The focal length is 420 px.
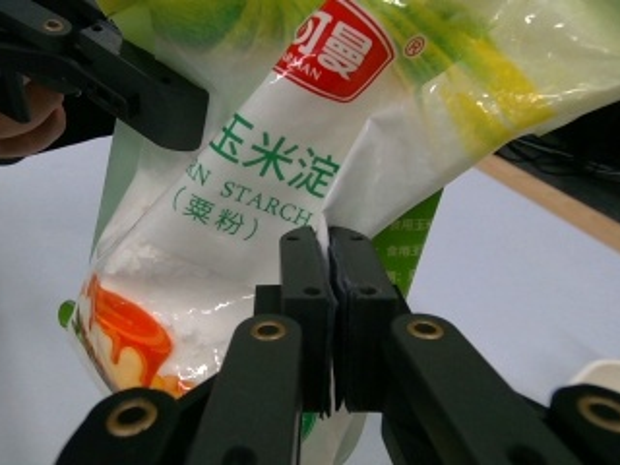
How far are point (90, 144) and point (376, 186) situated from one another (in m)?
0.43

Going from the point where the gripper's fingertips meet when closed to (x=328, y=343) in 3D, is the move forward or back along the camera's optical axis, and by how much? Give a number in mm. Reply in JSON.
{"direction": "back", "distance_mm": 38}

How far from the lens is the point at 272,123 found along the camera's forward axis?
4.00 inches

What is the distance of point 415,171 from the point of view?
0.360 feet

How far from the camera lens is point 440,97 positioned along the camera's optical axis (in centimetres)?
10.1

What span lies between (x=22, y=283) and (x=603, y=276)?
0.48 m

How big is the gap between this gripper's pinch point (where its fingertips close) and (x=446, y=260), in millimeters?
286

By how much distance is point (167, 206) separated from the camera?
11.4 cm

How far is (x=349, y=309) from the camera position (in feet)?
0.25

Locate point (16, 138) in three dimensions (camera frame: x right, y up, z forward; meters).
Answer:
(-0.135, 0.043, 0.184)

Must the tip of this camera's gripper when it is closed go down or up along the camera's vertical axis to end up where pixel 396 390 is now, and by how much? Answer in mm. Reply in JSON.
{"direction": "down", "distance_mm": 20}

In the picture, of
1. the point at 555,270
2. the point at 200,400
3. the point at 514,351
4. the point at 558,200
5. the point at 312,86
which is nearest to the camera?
the point at 200,400

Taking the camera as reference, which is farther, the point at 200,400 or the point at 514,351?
the point at 514,351

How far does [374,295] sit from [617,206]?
1.78 m

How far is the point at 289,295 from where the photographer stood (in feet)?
0.25

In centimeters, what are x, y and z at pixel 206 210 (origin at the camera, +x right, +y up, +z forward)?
(-2.7, 0.6, 10.9)

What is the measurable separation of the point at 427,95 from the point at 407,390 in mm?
70

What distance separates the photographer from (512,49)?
0.10m

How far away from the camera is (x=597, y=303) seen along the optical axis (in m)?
0.35

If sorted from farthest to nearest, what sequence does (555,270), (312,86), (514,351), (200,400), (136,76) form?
(555,270) → (514,351) → (136,76) → (312,86) → (200,400)

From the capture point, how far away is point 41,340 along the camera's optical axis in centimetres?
28.0

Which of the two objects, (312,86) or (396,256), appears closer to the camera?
(312,86)

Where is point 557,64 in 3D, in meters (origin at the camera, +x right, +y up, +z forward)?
(0.055, 0.038, 0.097)

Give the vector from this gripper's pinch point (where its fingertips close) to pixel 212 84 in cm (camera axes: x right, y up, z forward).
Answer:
(-3.4, 5.4, 2.1)

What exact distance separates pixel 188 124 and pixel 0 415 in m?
0.23
